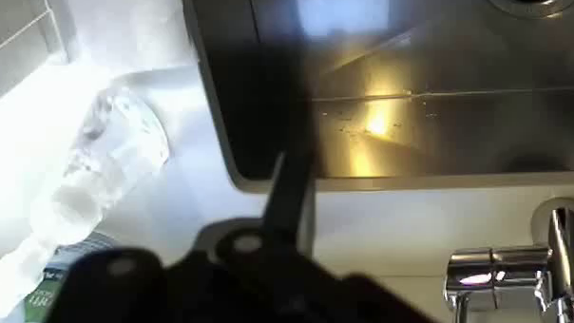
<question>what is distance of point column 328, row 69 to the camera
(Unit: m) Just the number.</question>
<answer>0.742</answer>
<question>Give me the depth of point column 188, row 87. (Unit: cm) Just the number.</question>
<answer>57.7</answer>
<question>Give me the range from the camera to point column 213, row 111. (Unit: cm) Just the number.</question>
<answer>59.2</answer>
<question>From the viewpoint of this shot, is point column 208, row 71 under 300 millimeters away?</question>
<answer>Nope</answer>
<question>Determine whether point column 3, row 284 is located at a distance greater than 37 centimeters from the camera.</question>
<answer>Yep</answer>
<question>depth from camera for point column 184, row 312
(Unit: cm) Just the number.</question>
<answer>11.6</answer>
